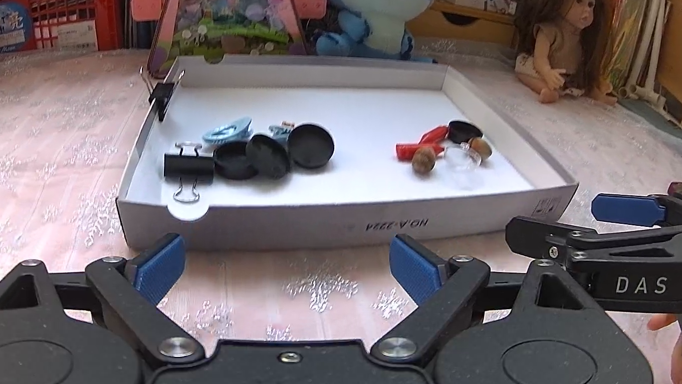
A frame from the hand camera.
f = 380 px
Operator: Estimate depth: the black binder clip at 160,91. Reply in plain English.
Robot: The black binder clip at 160,91 sits about 281 millimeters away.
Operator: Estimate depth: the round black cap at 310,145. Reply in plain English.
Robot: The round black cap at 310,145 sits about 264 millimeters away.
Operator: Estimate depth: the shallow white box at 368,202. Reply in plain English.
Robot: The shallow white box at 368,202 sits about 185 millimeters away.
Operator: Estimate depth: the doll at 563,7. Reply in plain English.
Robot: The doll at 563,7 sits about 425 millimeters away.
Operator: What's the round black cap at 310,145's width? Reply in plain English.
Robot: Around 34 millimeters across.
